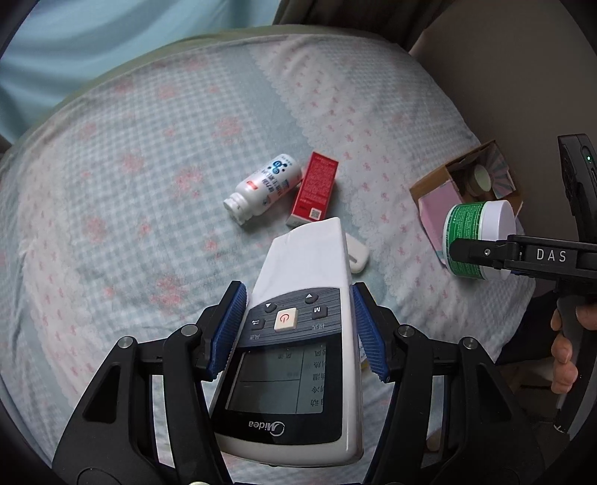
How far is the surface at (427, 133) from me, looking through this camera?
Options: 0.452m | 0.635m | 0.893m | 0.321m
0.452m
Give the 3D distance separating the surface at (482, 240) and the surface at (119, 127).
Options: 0.515m | 0.128m | 0.063m | 0.256m
0.515m
Is the surface at (197, 217) more distant from the camera than 0.1m?
Options: No | Yes
Yes
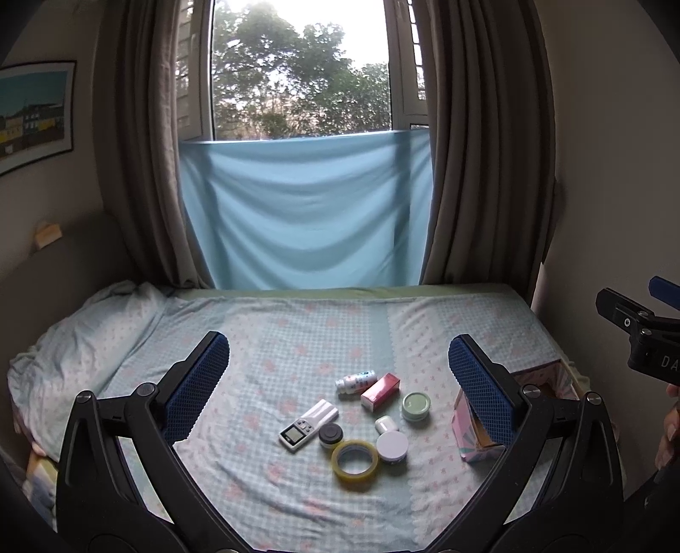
How far is the surface at (187, 198) from me, looking through this camera?
Options: 0.523m | 2.481m | 1.139m
1.139m
Give the 3D distance separating the surface at (220, 457) and the surface at (555, 235).
Options: 1.386m | 2.053m
1.386m
Is the surface at (290, 104) more distant from the camera than 0.53m?
Options: No | Yes
Yes
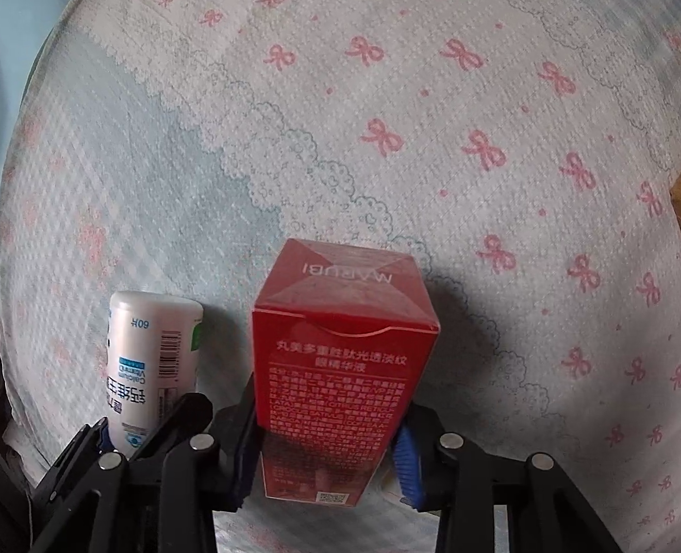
How far is the surface at (552, 94) from me, looking through this camera?
Options: 0.010m | 0.086m | 0.020m | 0.042m
0.086m
Give the 3D distance separating the surface at (474, 382) and the surface at (511, 212).
Options: 0.103m | 0.049m | 0.071m | 0.150m
0.071m
Is the surface at (225, 502) more distant from the camera than 0.1m?
Options: No | Yes
No
